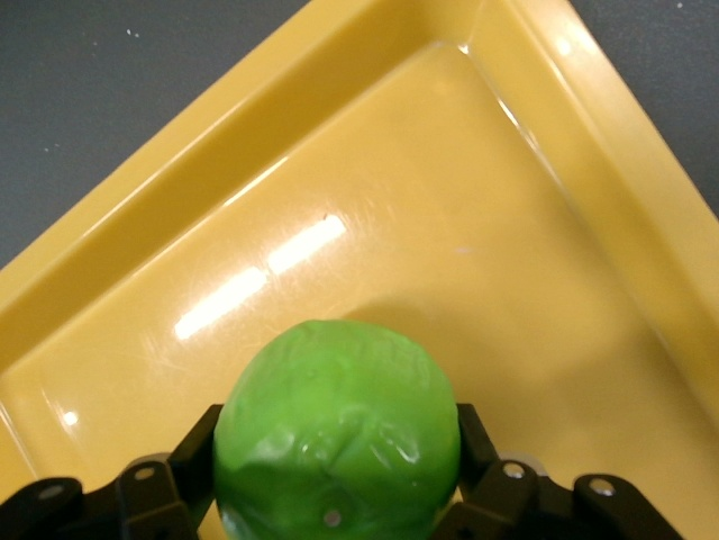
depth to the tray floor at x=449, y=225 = 7 inches
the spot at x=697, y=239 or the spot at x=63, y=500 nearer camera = The spot at x=63, y=500
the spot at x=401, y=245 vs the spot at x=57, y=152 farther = The spot at x=57, y=152
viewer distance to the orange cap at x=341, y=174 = Orange cap not found
